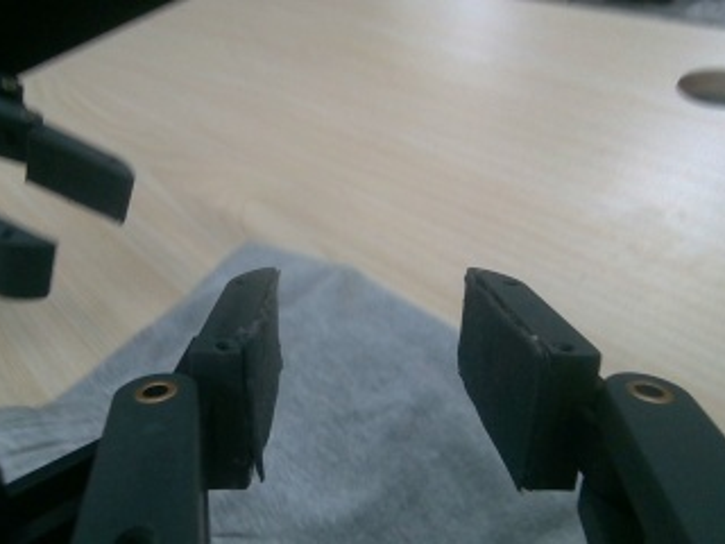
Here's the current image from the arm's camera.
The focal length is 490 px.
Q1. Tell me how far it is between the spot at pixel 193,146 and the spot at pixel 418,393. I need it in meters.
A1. about 0.257 meters

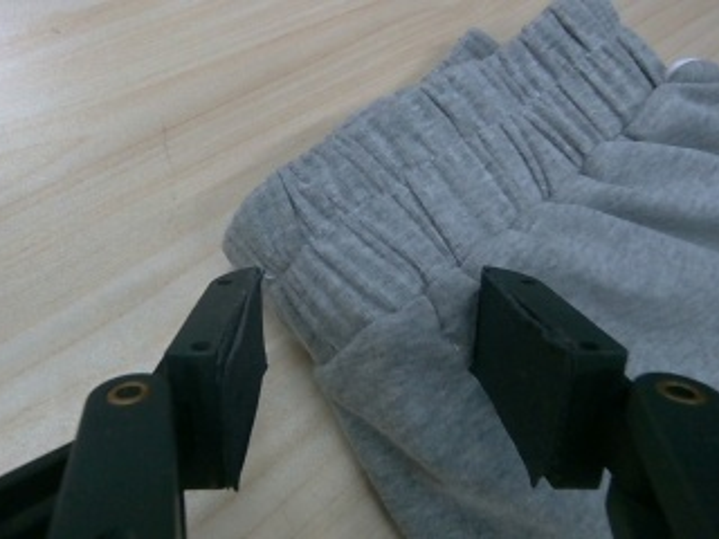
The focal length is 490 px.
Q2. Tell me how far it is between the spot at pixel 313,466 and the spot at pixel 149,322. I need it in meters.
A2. about 0.062 meters

